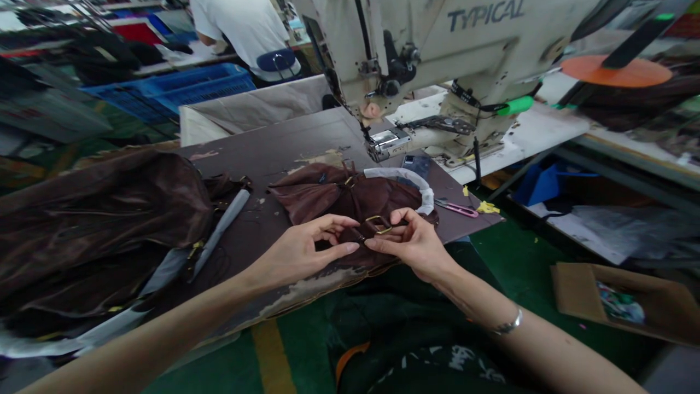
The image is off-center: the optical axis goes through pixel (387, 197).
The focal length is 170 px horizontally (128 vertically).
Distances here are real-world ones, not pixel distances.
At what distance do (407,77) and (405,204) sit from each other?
27.9 centimetres

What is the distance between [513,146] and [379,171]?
45.3cm

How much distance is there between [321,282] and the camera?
0.327 meters

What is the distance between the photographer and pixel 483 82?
0.334 metres

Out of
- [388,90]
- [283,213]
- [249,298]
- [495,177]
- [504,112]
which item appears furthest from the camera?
[495,177]

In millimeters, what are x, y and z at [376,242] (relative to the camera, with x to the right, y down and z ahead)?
(-14, 77, 222)

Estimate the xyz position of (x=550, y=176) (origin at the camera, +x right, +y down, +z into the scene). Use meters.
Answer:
(0.803, -0.135, 0.838)

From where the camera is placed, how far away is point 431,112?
2.277 ft

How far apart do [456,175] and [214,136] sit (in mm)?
1151

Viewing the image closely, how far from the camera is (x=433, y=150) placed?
21.13 inches

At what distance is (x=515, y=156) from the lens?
0.519 meters

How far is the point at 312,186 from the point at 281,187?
86 mm

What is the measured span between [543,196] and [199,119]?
1903 millimetres

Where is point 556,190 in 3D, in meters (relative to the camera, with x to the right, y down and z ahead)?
(0.910, -0.051, 0.919)

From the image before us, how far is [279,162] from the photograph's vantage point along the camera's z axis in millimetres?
546

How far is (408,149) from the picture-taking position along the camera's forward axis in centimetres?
40.3

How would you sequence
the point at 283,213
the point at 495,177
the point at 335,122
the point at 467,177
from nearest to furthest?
the point at 283,213 < the point at 467,177 < the point at 335,122 < the point at 495,177

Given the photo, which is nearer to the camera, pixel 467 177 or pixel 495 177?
pixel 467 177

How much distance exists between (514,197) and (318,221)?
114.6 centimetres

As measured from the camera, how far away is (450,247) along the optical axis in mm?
534

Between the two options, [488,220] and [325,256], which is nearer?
[325,256]

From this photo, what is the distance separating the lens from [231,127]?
1012 millimetres

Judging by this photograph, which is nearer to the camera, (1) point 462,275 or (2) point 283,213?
(1) point 462,275
